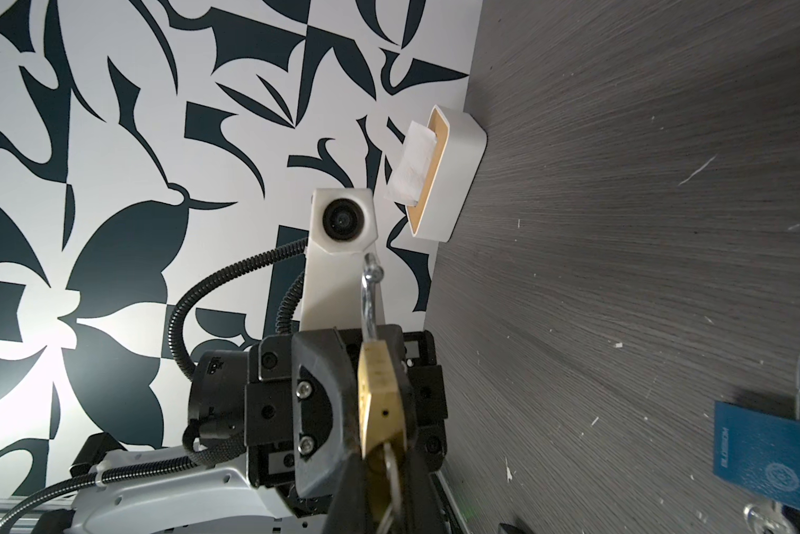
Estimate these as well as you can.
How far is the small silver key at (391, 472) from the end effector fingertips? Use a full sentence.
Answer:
Distance from the claw tips to the small silver key at (391, 472) is estimated at 0.6 inches.
